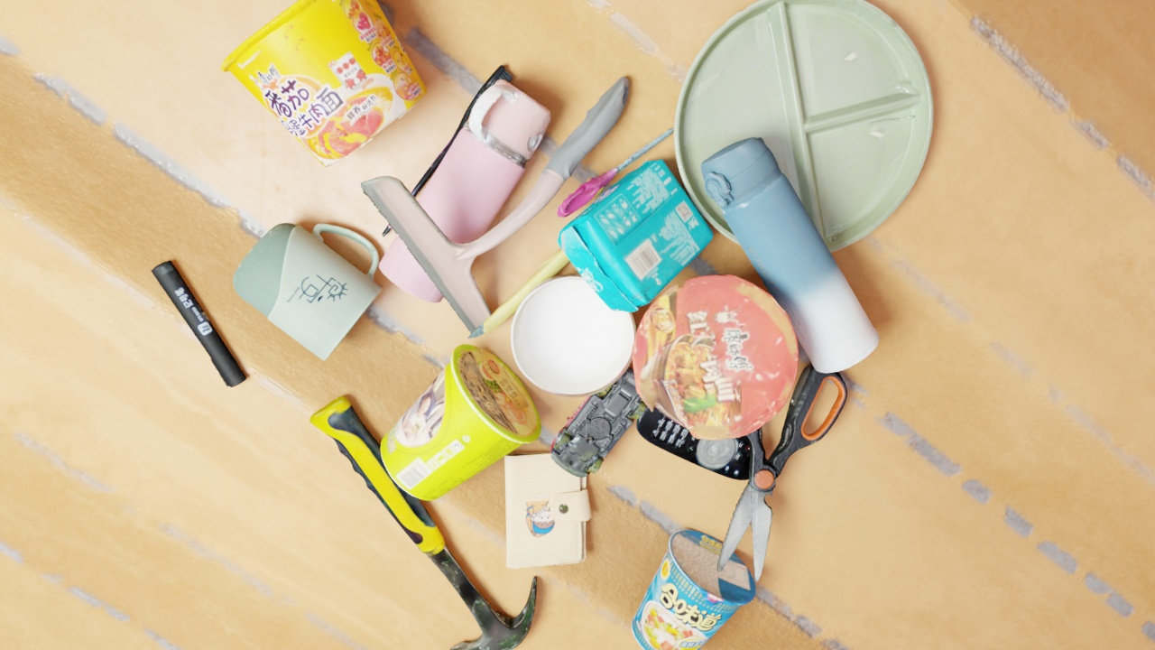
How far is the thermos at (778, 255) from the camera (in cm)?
72.2
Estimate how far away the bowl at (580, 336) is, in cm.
76.6
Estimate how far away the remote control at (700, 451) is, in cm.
81.8
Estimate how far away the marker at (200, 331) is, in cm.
78.2
